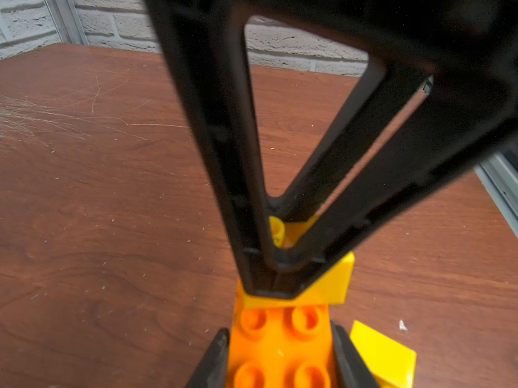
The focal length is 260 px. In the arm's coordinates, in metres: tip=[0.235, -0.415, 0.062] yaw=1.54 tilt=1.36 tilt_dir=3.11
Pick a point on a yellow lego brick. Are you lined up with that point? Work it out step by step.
Yellow lego brick: at (388, 357)
Spot straight below the gripper: (282, 335)
Offset right in the picture: about 0.051 m
Offset up in the picture: about 0.007 m (measured parallel to the ground, though from here the point appears below the landing spot)
Picture right, in the arm's axes = (cos(yaw), sin(yaw)) = (cos(1.54), sin(1.54)) = (0.031, 1.000)
Picture up, in the arm's axes = (-sin(yaw), cos(yaw)) = (-1.000, 0.031)
Move = offset right * picture right + offset up * picture up = 0.051 * (0.031, 1.000) + 0.007 * (-1.000, 0.031) = (-0.005, 0.051) m
Goal = tip + move = (0.235, -0.415) + (-0.005, 0.051) = (0.230, -0.364) m
Length of the move = sqrt((-0.005)^2 + 0.051^2) = 0.051 m
Lined up (within 0.02 m)? 0.051 >= 0.02, so no
